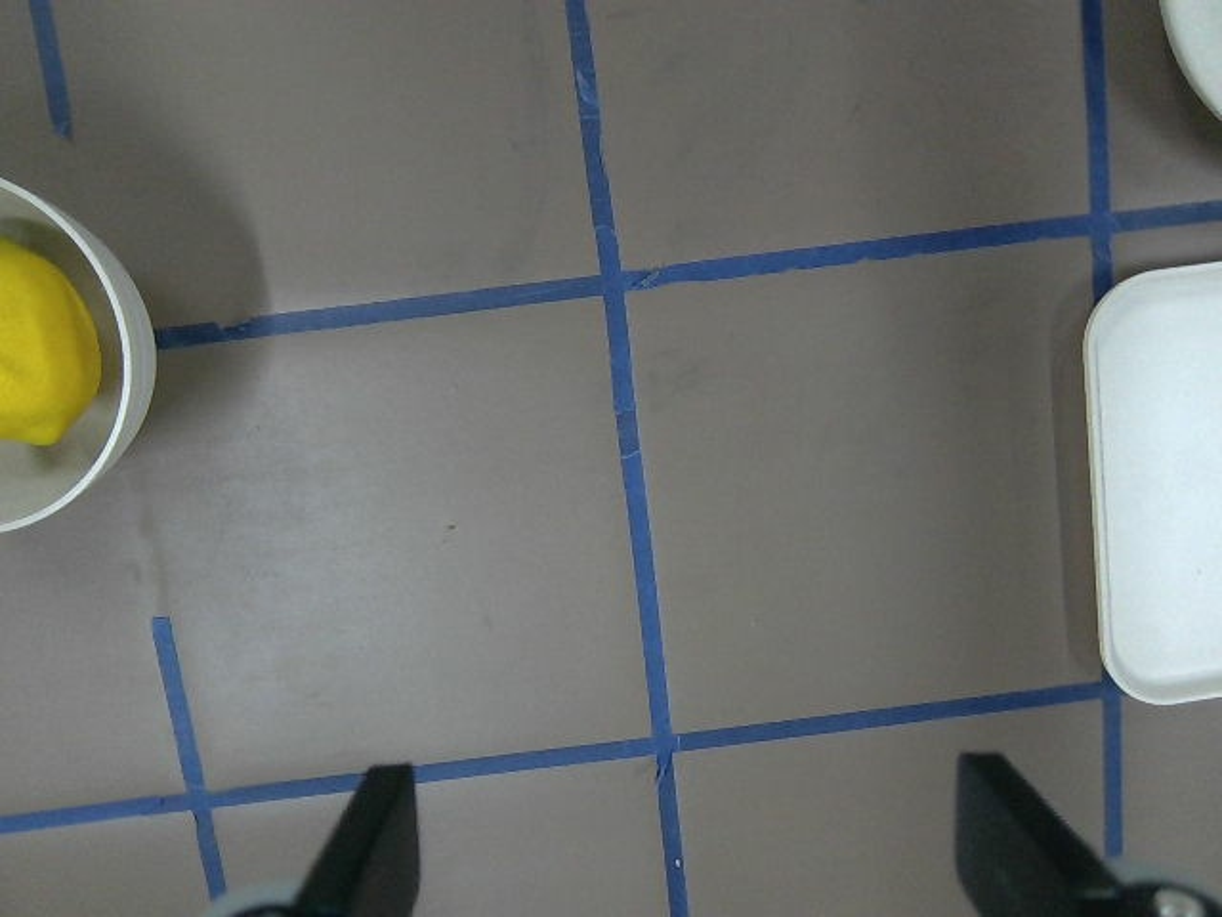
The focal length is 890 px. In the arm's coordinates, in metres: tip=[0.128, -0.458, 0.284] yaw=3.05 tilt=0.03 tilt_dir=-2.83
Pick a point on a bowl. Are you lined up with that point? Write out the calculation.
Bowl: pixel (44, 478)
Spot straight below the gripper: (629, 523)
Gap right in the picture ≈ -0.281 m
Gap up in the picture ≈ 0.030 m
Picture right, in the arm's axes = (cos(yaw), sin(yaw)) = (cos(3.05), sin(3.05)) = (-0.996, 0.091)
Picture up, in the arm's axes = (-sin(yaw), cos(yaw)) = (-0.091, -0.996)
Move = gap right · picture right + gap up · picture up = -0.281 · (-0.996, 0.091) + 0.030 · (-0.091, -0.996) = (0.277, -0.055) m
New position = tip + move = (0.128, -0.458) + (0.277, -0.055) = (0.405, -0.513) m
Distance to move = √(0.277² + (-0.055)²) = 0.282 m
Lined up (within 0.02 m)? 0.282 ≥ 0.02, so no
